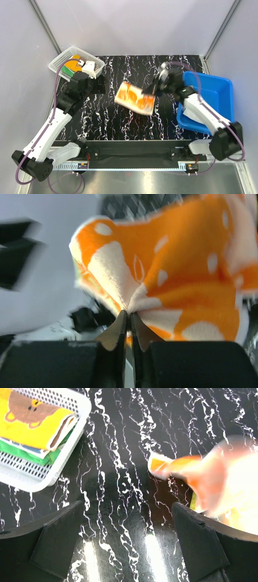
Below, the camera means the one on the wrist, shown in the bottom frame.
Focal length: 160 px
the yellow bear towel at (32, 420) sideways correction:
0.248 m to the left.
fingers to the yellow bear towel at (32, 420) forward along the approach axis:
0.301 m.
